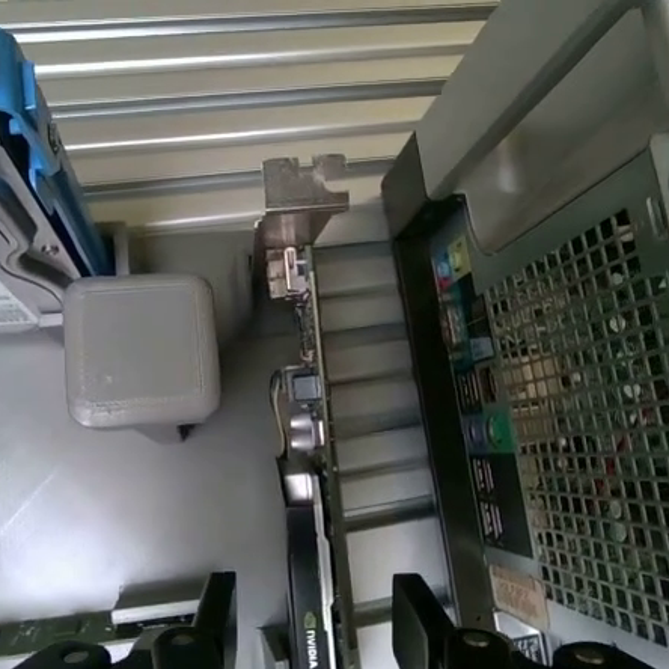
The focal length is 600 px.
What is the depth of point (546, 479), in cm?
19.4
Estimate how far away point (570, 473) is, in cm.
18.0
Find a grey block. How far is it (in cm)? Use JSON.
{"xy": [139, 353], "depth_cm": 11.0}
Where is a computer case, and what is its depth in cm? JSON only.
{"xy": [574, 375], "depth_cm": 17.3}
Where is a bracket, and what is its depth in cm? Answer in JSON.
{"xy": [297, 195], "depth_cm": 13.1}
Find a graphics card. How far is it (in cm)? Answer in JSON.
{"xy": [306, 454], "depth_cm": 17.3}
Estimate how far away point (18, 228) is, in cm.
14.3
